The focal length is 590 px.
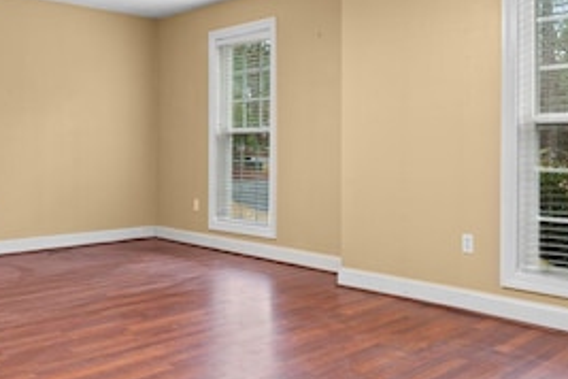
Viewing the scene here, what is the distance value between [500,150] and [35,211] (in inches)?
185

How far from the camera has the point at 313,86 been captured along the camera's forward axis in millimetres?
5393

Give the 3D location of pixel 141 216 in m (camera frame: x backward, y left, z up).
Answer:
(-7.14, 1.71, -0.29)

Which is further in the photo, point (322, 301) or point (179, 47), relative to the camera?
point (179, 47)

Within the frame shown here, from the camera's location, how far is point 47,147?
20.6 ft

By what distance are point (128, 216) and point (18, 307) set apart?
298cm

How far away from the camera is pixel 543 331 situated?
3619mm

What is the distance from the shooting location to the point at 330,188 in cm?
533

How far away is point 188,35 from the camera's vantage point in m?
6.67

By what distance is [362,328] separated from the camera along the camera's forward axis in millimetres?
3632

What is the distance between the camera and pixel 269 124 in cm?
596

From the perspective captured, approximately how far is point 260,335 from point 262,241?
2.50 metres

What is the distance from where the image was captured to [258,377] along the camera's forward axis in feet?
9.41

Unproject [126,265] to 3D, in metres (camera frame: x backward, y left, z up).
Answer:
(-5.54, 1.46, -0.67)

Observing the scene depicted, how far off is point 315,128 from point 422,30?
5.12 feet

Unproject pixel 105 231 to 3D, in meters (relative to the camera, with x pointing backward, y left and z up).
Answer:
(-6.82, 2.05, -0.45)

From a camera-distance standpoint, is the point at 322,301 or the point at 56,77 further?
the point at 56,77

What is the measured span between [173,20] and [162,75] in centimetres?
68

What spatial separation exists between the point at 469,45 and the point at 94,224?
460cm

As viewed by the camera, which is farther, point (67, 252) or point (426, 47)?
point (67, 252)

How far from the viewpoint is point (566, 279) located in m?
3.63
